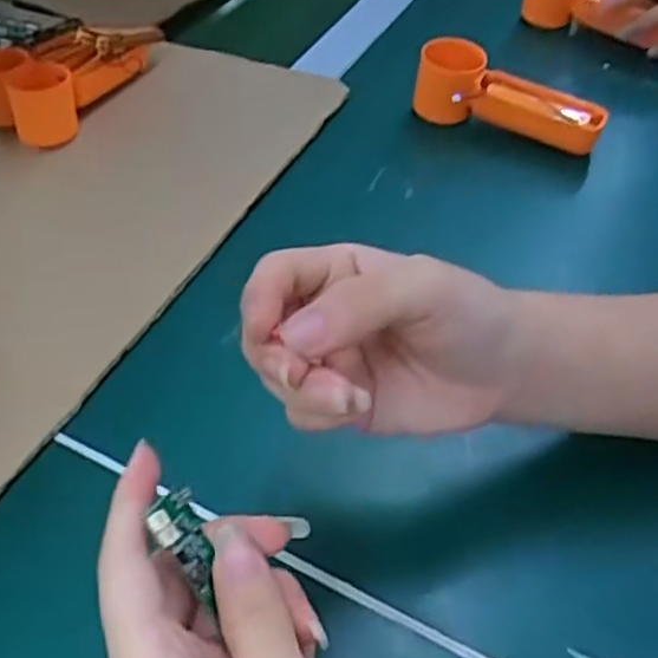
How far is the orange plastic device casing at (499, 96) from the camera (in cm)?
52.8
